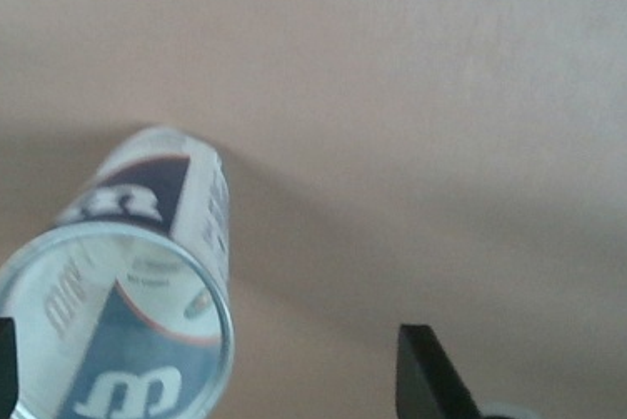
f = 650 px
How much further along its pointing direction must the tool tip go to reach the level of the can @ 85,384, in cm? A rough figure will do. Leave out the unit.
6

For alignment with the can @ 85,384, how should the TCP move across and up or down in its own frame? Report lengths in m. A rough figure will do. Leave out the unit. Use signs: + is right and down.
-0.05, 0.04

